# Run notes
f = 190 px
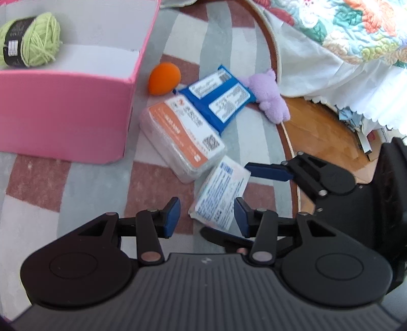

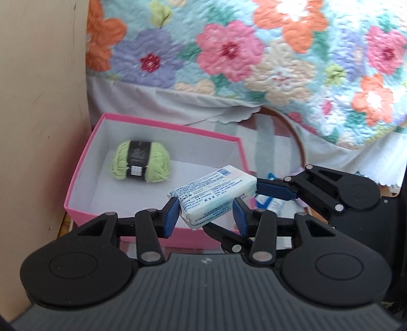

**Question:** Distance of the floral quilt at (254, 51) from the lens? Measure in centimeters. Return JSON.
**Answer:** {"estimate_cm": 36.1}

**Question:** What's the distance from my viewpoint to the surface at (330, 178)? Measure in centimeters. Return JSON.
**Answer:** {"estimate_cm": 15.3}

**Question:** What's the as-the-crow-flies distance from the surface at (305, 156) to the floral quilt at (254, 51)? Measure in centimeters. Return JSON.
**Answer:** {"estimate_cm": 32.1}

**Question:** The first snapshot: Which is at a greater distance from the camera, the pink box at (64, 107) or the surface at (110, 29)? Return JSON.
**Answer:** {"estimate": "surface at (110, 29)"}

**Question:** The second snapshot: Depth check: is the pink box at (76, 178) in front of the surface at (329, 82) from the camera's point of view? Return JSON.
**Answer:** {"estimate": true}

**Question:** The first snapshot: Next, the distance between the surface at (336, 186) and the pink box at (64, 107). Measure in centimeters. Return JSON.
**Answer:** {"estimate_cm": 23.1}

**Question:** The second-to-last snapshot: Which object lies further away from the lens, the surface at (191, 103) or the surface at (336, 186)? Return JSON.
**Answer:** {"estimate": "surface at (191, 103)"}

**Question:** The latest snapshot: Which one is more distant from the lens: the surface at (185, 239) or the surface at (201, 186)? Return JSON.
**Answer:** {"estimate": "surface at (185, 239)"}

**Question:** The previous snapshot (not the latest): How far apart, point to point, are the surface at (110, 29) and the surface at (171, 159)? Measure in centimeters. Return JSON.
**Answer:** {"estimate_cm": 22.2}

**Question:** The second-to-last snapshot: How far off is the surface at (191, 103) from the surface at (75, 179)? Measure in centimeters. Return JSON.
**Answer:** {"estimate_cm": 16.4}

